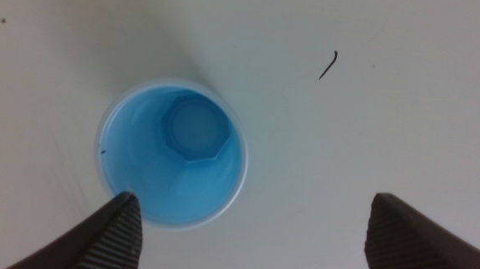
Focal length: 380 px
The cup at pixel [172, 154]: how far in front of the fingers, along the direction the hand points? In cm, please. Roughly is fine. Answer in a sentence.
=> Along where the gripper points, the separation between its tips and the cup at pixel [172, 154] is 12 centimeters.
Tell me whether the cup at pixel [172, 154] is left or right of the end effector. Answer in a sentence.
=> Aligning the TCP with the cup at pixel [172, 154] requires a shift to the left.
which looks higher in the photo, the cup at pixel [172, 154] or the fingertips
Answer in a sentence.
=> In the photo, the cup at pixel [172, 154] appears higher than the fingertips.
